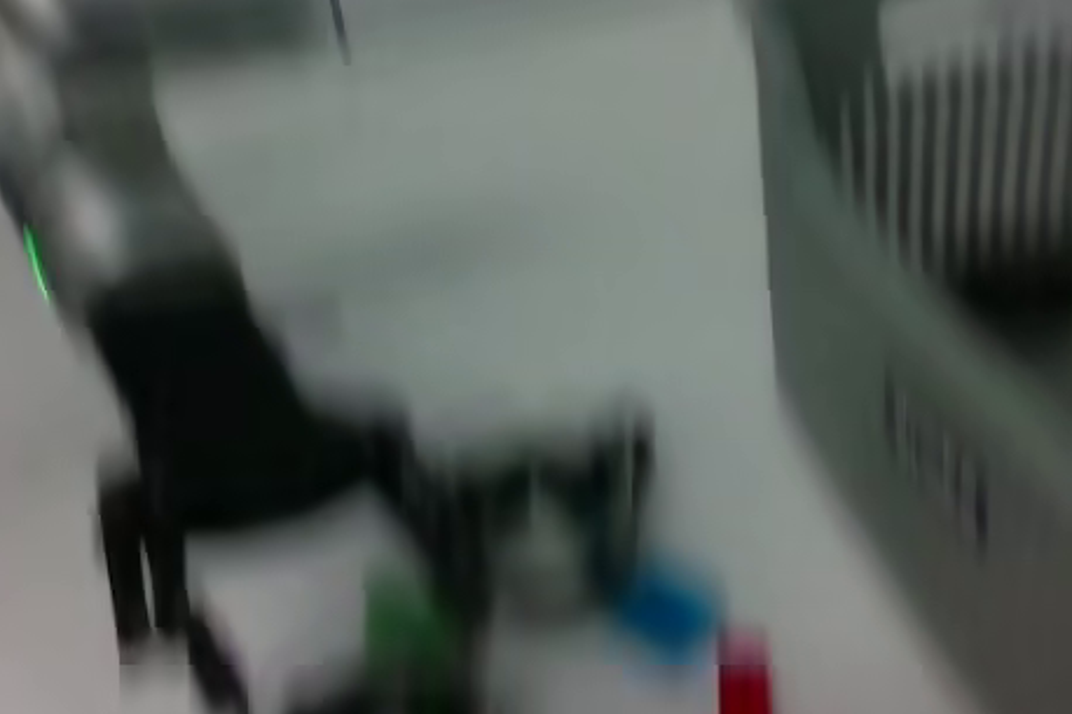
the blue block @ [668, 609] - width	3.8 cm.
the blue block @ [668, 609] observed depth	51.8 cm.
